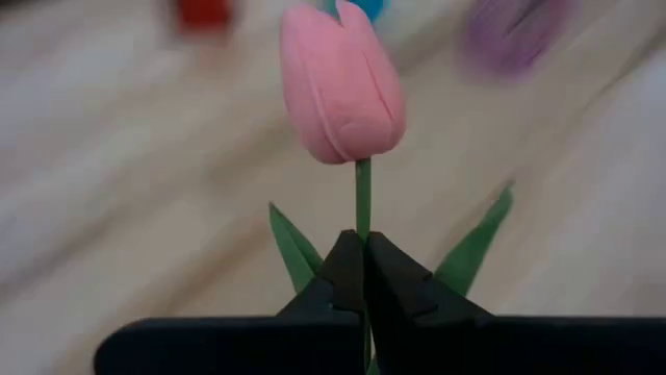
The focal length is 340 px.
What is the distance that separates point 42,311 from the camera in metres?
0.190

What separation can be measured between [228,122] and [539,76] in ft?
0.817

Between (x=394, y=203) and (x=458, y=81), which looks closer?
(x=394, y=203)

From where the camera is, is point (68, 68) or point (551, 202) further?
point (68, 68)

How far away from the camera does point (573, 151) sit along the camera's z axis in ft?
0.787

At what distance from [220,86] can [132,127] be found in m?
0.070

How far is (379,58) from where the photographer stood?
9.8cm

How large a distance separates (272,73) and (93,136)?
139 millimetres

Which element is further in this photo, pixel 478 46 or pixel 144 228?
pixel 478 46

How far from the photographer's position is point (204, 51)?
277 mm

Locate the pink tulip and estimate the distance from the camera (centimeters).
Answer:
(340, 83), 9.0 centimeters

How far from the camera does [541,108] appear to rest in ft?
0.842

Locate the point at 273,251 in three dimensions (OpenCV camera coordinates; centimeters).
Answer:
(-3.8, 3.7, 20.6)

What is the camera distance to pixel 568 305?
19.4cm

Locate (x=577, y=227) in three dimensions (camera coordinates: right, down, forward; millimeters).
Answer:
(156, 24, 215)

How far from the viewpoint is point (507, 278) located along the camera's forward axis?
200 millimetres

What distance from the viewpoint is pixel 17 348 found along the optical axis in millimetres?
182

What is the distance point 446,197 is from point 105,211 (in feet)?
0.734
